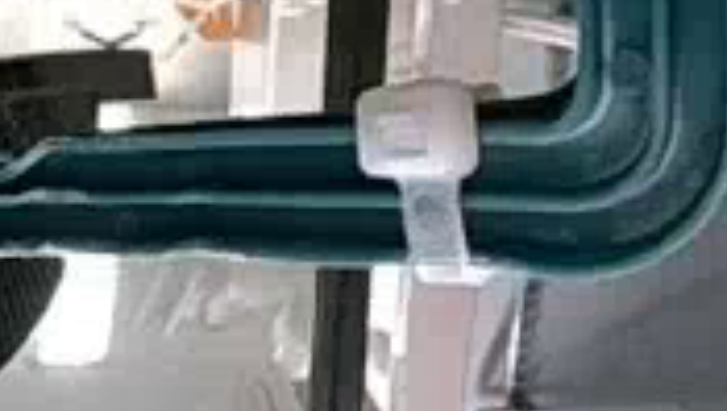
The picture puts point <164, 392> at a depth of 707 millimetres.
For point <442, 51> versus point <716, 300>, the deeper object is point <716, 300>.
Along the optical axis, point <616, 346> is offset behind point <434, 60> by 94 millimetres.
The segment joining point <164, 392> and point <641, 292> has a length of 376 millimetres.
By my estimate, point <641, 292> is 673 millimetres from the camera.
Looking through the camera, point <429, 330> is about 640 millimetres away.
